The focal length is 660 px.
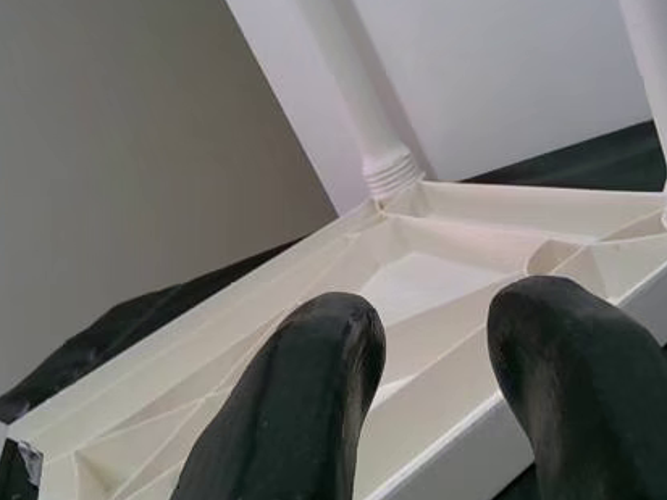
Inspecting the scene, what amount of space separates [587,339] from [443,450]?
16.1 centimetres

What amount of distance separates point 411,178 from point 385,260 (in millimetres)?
89

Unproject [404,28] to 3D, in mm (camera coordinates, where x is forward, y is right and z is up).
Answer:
(523, 58, 178)

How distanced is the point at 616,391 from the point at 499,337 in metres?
0.032

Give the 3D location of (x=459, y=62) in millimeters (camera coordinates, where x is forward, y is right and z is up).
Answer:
(511, 100, 149)

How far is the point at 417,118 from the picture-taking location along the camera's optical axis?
54.9 centimetres

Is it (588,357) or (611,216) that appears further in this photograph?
(611,216)

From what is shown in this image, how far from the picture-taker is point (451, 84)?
52.2cm

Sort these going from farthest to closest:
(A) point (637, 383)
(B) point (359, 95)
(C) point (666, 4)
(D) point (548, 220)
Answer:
(B) point (359, 95), (D) point (548, 220), (C) point (666, 4), (A) point (637, 383)

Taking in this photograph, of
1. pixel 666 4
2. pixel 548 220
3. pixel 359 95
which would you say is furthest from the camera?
pixel 359 95

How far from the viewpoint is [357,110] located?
567mm

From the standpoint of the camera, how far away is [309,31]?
1.812 feet

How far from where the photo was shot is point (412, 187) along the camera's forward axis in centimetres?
56.9

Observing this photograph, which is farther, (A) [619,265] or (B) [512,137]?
(B) [512,137]

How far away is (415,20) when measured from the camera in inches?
20.28

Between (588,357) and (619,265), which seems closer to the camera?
(588,357)

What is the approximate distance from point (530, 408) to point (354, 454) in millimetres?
24

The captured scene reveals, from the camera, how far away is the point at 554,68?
0.475m

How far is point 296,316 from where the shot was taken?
84mm

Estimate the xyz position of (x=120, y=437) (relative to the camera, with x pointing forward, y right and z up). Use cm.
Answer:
(38.9, -12.2, -10.8)

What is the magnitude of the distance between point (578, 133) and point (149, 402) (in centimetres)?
36.3

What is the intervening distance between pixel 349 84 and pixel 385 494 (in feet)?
1.343

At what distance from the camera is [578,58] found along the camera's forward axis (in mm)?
461
